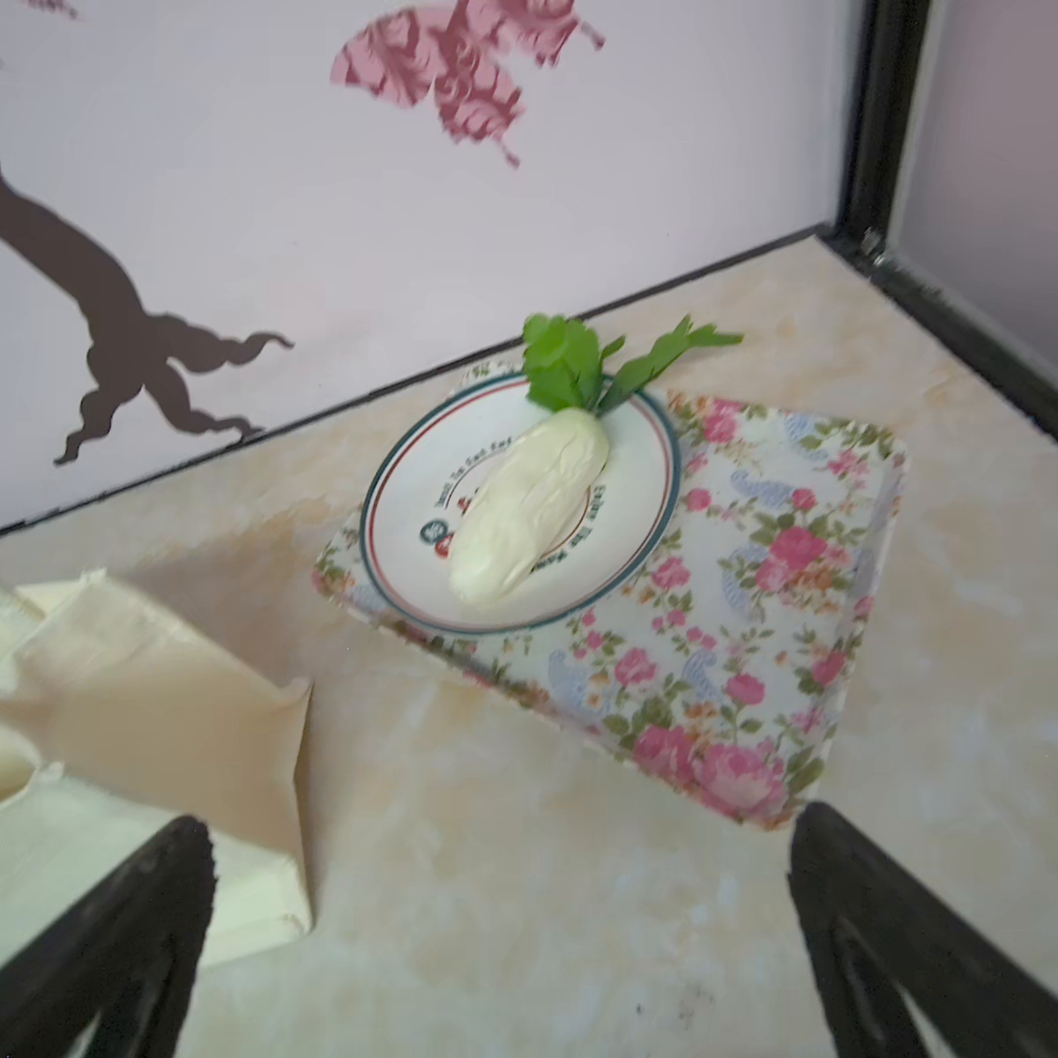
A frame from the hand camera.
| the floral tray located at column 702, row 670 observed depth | 28.5 cm. |
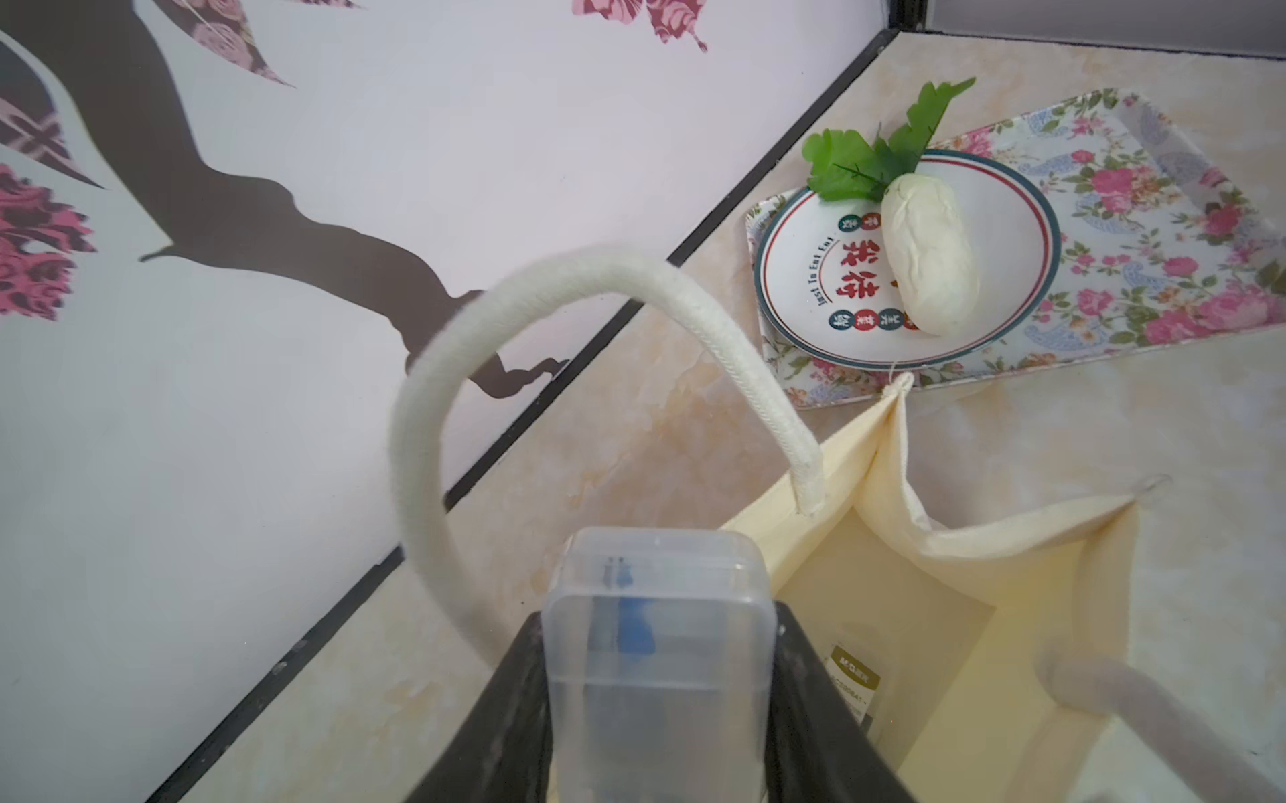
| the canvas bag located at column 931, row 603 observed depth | 24.3 cm. |
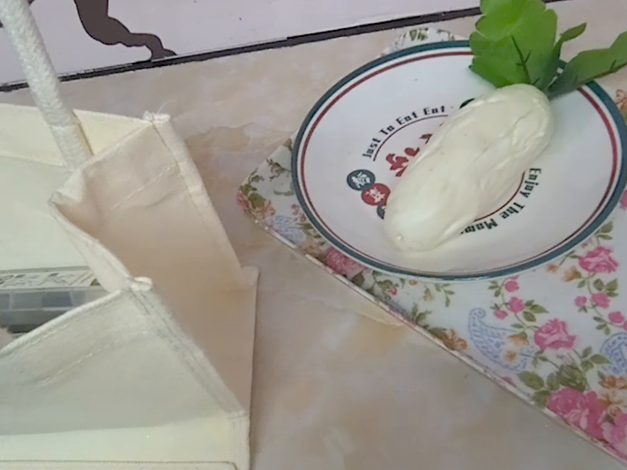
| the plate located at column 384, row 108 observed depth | 41.8 cm. |
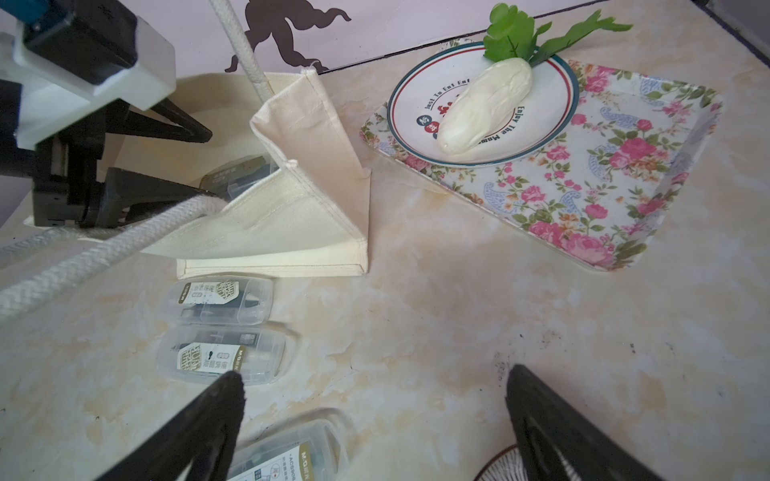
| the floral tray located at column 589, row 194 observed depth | 24.6 cm. |
